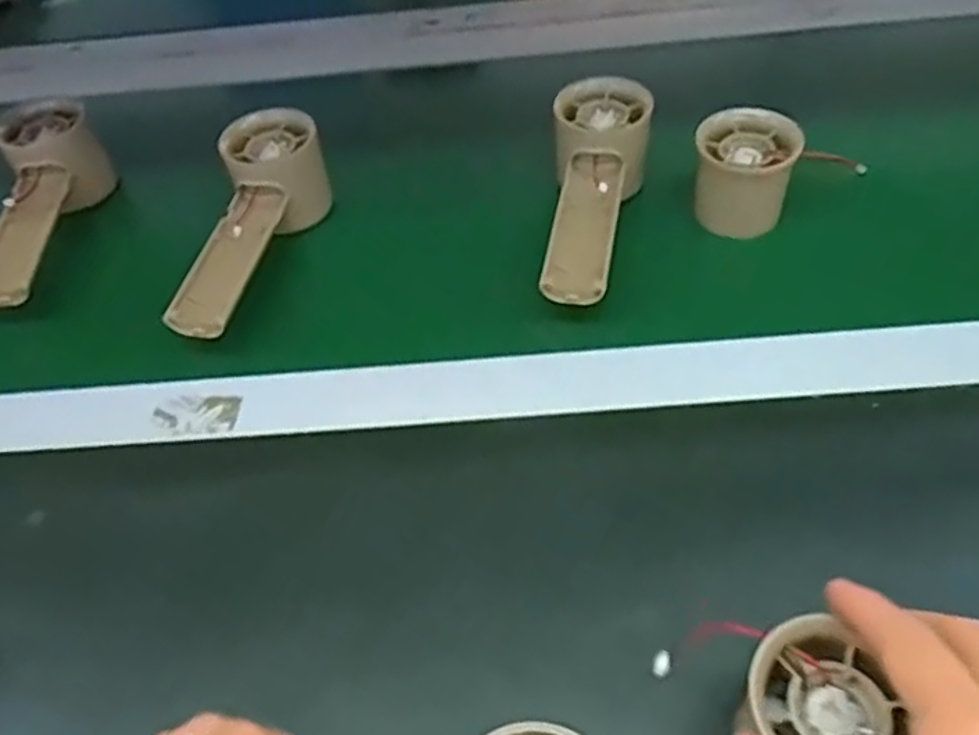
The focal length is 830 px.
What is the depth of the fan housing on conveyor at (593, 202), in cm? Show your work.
Endpoints: (607, 76), (572, 305)
Actual size ≈ 13.5 cm
Apparent size = √((607 - 572)² + (305 - 76)²) = 232 px
Depth = focal length × actual size / apparent size = 830 × 13.5 / 232 = 48.3 cm
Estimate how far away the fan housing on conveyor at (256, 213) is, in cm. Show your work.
Endpoints: (288, 108), (215, 339)
Actual size ≈ 14.1 cm
Apparent size = √((288 - 215)² + (339 - 108)²) = 242 px
Depth = focal length × actual size / apparent size = 830 × 14.1 / 242 = 48.4 cm
